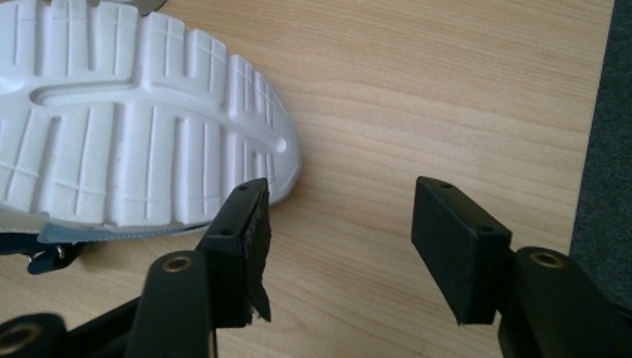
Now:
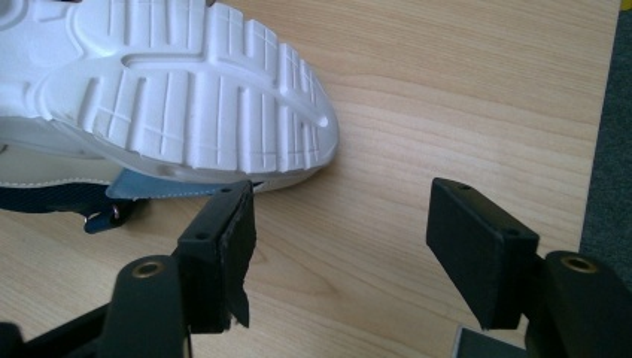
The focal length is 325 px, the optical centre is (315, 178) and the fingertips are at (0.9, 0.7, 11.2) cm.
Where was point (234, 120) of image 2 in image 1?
[170, 159]
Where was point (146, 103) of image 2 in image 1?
[60, 150]
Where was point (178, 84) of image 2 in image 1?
[101, 120]
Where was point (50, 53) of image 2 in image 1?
out of view
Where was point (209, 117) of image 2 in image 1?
[138, 160]
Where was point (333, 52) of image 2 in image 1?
[298, 55]
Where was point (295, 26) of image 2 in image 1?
[257, 25]
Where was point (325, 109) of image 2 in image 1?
[284, 130]
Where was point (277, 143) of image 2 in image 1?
[223, 183]
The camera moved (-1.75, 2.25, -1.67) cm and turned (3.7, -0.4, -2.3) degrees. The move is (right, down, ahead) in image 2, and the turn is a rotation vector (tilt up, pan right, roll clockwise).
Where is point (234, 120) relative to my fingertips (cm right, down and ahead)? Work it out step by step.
Same point in image 1: (170, 159)
Lens distortion: small
Without the rotation = (170, 159) rotated by (-3.7, 0.4, 2.3) degrees = (173, 174)
Shift in x = 173 - 234 = -61 px
Pixels from centre = 173 - 315 = -142 px
Depth = (focal length * move right - pixels from centre * move ahead) / shift = (325 * (-1.75) - (-142) * (-1.67)) / (-61) = (-568.75 - 237.14) / (-61) = -805.89 / (-61) = 13.2 cm
Right of the camera = (x - centre x) * depth / focal length = (234 - 315) * 13.2 / 325 = -3.3 cm
Down from the camera = (y - centre y) * depth / focal length = (120 - 178) * 13.2 / 325 = -2.4 cm
From the fingertips = (right, down, depth) - fingertips = (-3.3, -2.4, 13.2) - (0.9, 0.7, 11.2) = (-4.2, -3.1, 2.0) cm
Between the fingers? no
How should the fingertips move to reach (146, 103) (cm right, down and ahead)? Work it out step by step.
Same point in image 1: (60, 150)
Lens distortion: small
Without the rotation = (60, 150) rotated by (-3.7, 0.4, 2.3) degrees = (66, 161)
Shift in x = 66 - 146 = -80 px
Pixels from centre = 66 - 315 = -249 px
Depth = (focal length * move right - pixels from centre * move ahead) / shift = (325 * (-1.75) - (-249) * (-1.67)) / (-80) = (-568.75 - 415.83) / (-80) = -984.58 / (-80) = 12.3 cm
Right of the camera = (x - centre x) * depth / focal length = (146 - 315) * 12.3 / 325 = -6.4 cm
Down from the camera = (y - centre y) * depth / focal length = (103 - 178) * 12.3 / 325 = -2.8 cm
From the fingertips = (right, down, depth) - fingertips = (-6.4, -2.8, 12.3) - (0.9, 0.7, 11.2) = (-7.3, -3.5, 1.1) cm
Between the fingers? no
